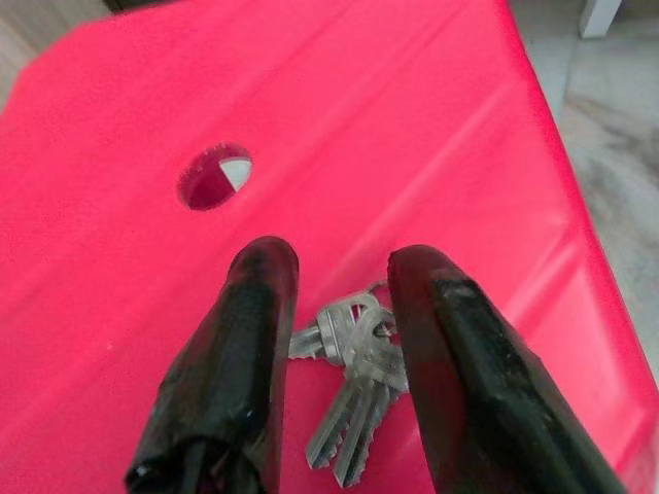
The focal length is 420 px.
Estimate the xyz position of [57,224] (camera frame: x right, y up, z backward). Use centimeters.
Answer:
(-11.6, 0.8, -18.1)

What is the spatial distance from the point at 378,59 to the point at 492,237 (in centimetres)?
9.7

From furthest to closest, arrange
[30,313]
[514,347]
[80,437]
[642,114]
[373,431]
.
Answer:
1. [642,114]
2. [30,313]
3. [80,437]
4. [373,431]
5. [514,347]

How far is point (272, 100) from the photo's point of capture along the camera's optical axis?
18.6cm

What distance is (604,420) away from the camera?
0.333ft

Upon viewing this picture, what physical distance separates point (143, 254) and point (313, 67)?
11.0cm

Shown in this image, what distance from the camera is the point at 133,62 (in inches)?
8.92

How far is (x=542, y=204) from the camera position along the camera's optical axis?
132mm

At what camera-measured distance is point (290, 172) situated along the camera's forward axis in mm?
165

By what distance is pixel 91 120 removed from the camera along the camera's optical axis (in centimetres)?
21.2

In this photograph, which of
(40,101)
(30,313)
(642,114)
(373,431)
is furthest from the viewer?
(642,114)

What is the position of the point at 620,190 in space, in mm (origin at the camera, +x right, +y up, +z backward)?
(433, 75, -599)

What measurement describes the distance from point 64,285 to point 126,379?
5.2cm

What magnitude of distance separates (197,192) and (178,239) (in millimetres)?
26

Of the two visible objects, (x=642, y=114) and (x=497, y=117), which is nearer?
(x=497, y=117)

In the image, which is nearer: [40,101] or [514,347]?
[514,347]

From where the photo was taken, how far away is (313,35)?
198mm

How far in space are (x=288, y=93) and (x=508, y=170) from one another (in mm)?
100

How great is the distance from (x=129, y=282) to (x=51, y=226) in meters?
0.05

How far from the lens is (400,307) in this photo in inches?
3.96

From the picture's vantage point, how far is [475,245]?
13.1cm

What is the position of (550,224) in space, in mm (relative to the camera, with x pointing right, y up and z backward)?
(70, 5, -127)
